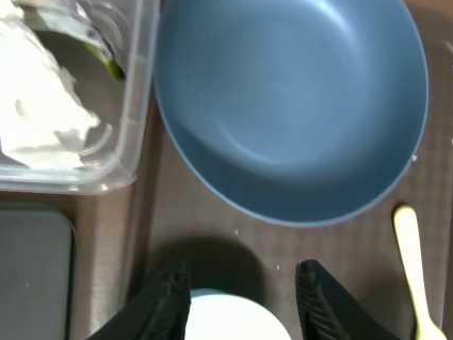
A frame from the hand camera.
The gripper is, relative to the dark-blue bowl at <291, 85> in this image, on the left.
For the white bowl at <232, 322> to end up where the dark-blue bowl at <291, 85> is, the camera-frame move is 1.8 inches right, 6.4 inches up and 2.4 inches forward.
